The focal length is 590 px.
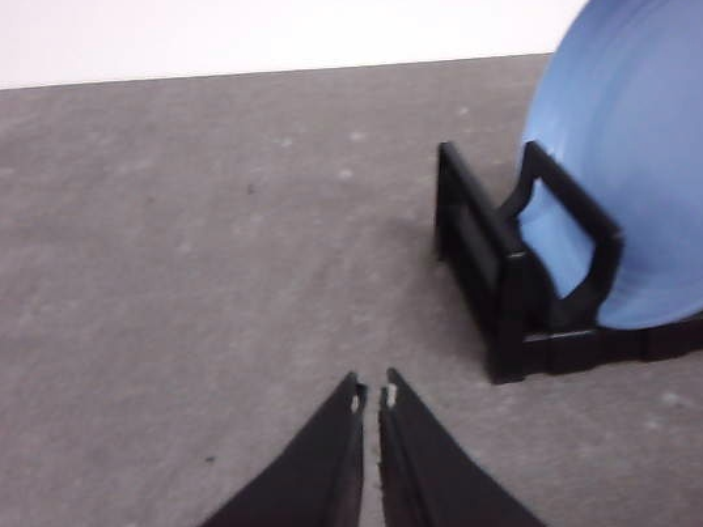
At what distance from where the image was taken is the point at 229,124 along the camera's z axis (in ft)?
1.871

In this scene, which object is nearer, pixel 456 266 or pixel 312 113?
pixel 456 266

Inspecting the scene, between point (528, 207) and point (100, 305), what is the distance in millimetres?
261

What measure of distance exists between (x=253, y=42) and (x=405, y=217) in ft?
1.189

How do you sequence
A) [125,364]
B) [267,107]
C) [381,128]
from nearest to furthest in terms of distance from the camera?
1. [125,364]
2. [381,128]
3. [267,107]

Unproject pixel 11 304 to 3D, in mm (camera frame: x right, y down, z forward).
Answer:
(-203, 24, 365)

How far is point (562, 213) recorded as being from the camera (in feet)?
1.115

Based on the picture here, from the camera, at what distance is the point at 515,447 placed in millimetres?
265

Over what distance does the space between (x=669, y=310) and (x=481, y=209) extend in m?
0.093

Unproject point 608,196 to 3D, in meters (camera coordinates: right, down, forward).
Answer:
(0.145, -0.038, 0.332)

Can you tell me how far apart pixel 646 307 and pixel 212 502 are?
0.699ft

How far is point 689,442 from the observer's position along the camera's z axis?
0.263 m

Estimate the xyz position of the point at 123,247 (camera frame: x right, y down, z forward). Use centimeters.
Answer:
(-15.3, -1.1, 40.7)

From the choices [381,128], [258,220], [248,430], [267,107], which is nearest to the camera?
[248,430]

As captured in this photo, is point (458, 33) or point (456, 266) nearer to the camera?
point (456, 266)

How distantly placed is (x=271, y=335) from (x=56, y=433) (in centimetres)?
11.1

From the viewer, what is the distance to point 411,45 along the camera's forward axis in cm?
68.7

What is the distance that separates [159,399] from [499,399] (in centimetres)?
16.7

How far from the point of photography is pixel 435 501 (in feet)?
0.255

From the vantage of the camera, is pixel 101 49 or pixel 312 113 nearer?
pixel 312 113

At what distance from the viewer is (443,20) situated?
0.674 meters

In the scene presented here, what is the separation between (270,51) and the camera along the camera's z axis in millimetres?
679

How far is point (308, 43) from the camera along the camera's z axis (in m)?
0.677
